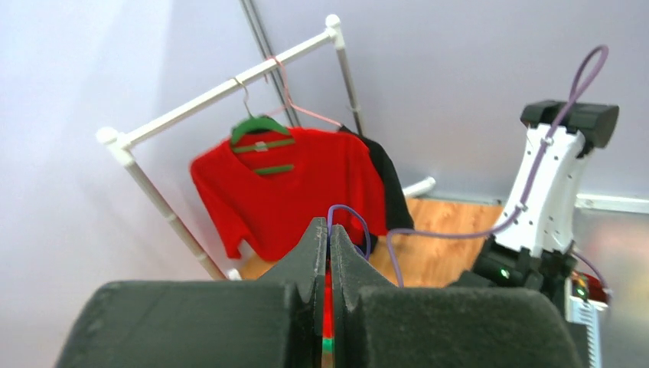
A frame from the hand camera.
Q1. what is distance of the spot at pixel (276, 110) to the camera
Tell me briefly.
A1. Looks like 108.9 cm.

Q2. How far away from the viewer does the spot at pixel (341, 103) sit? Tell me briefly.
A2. Close to 103.6 cm.

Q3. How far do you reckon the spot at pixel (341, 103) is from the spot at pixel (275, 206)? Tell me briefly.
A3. Somewhere around 42.1 cm.

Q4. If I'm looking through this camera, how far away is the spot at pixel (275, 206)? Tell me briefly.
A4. 80.3 cm, roughly.

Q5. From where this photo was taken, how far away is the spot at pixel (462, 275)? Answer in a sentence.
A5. It's roughly 44.6 cm from the lens.

